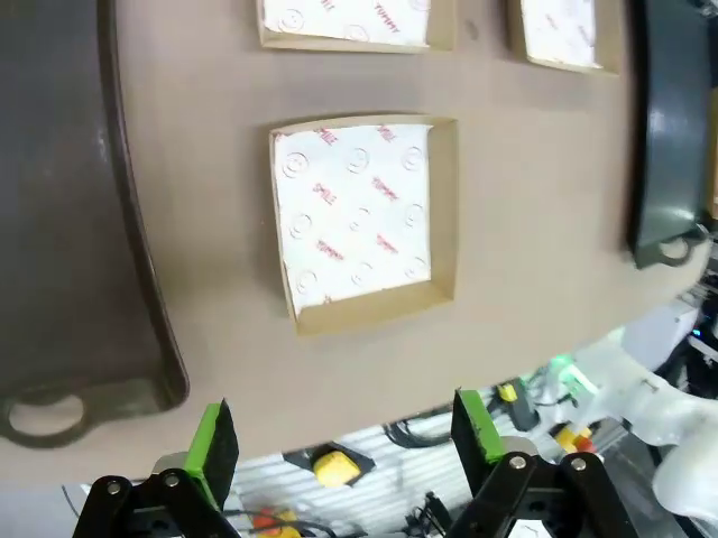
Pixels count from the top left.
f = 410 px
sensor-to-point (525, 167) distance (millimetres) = 343
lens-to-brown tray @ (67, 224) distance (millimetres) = 222
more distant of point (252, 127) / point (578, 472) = point (252, 127)
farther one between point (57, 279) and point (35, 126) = point (57, 279)
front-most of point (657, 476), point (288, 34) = point (288, 34)
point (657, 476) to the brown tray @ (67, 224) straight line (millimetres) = 819
